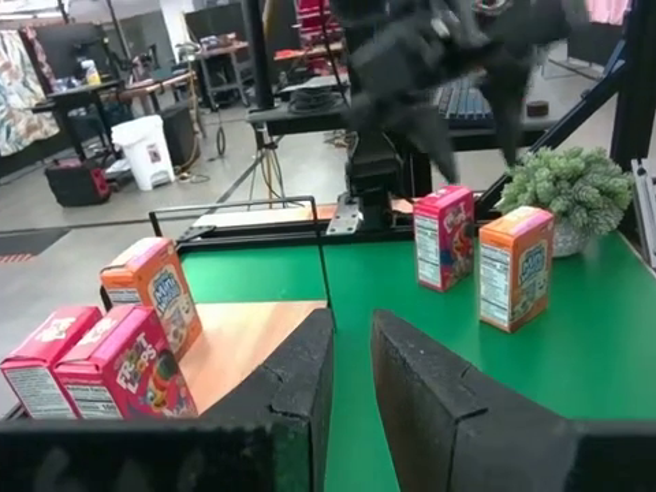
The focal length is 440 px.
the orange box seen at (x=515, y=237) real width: 8 centimetres
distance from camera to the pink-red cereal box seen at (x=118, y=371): 31 centimetres
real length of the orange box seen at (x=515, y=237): 13 centimetres
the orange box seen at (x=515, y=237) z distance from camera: 45 centimetres
